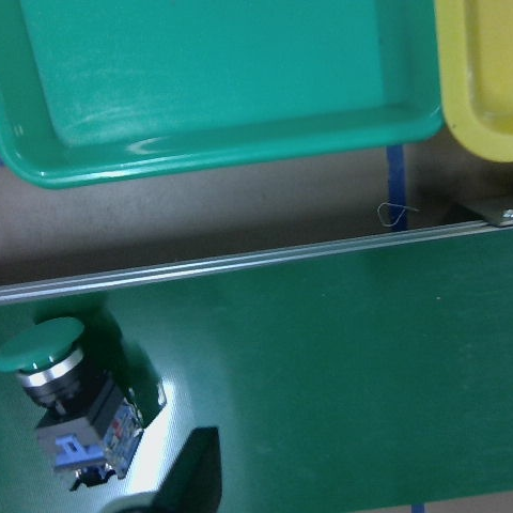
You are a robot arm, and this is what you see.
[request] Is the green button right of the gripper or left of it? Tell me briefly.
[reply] Should be left.
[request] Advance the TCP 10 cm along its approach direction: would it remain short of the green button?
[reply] No.
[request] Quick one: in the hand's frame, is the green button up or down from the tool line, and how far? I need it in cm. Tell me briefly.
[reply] Target offset 0.8 cm up.
